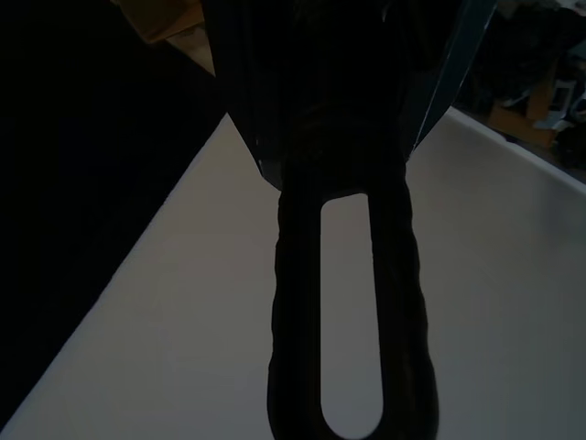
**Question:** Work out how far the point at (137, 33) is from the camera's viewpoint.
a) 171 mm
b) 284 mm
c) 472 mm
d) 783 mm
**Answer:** c) 472 mm

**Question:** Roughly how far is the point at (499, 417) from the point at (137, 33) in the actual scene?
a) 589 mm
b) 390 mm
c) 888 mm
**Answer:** a) 589 mm

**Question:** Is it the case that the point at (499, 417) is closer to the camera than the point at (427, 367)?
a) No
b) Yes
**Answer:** a) No

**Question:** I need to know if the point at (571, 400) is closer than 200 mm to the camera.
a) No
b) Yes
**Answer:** a) No

